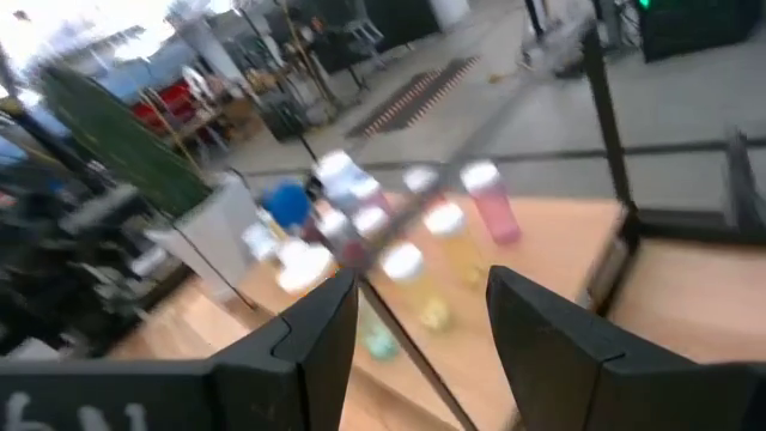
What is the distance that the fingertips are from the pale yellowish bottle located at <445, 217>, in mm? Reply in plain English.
162 millimetres in a straight line.
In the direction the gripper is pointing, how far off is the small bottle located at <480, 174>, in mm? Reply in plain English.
About 187 millimetres, forward only.
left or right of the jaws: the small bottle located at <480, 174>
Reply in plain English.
Pretty sure it's right.
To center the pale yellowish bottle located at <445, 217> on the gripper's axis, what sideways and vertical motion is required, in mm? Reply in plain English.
It's 29 millimetres right and 39 millimetres down.
